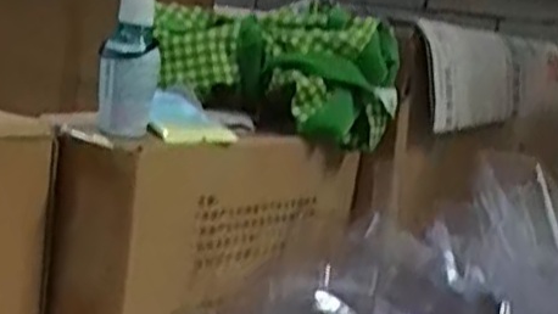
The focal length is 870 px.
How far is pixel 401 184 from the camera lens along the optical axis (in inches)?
29.67

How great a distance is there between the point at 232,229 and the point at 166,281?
70 millimetres

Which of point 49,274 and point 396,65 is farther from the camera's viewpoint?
point 396,65

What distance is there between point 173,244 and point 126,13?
156 millimetres

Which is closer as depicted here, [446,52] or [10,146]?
[10,146]

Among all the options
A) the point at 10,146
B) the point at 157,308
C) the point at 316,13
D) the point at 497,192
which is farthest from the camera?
the point at 316,13

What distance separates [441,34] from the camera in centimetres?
75.1

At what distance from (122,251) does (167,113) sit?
0.373ft

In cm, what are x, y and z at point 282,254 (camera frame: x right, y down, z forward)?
(0.2, 7.9, 69.8)

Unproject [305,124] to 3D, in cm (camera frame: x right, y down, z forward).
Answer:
(2.0, -2.5, 68.0)

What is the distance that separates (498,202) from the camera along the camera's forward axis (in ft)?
2.164

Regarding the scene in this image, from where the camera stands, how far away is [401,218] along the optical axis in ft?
2.462

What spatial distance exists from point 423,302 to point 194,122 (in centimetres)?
23.4

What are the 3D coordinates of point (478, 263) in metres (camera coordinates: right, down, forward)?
(0.150, 0.081, 0.662)

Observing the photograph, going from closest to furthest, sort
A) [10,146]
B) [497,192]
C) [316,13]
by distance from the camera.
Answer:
[10,146] < [497,192] < [316,13]

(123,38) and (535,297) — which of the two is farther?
(535,297)

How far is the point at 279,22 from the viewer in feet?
2.368

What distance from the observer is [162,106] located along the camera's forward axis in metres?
0.604

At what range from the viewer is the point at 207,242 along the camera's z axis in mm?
611

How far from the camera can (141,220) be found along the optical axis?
54.9 cm

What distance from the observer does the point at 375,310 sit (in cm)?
70.3

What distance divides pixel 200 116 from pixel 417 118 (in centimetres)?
21.2

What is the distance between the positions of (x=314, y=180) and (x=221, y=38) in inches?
5.50
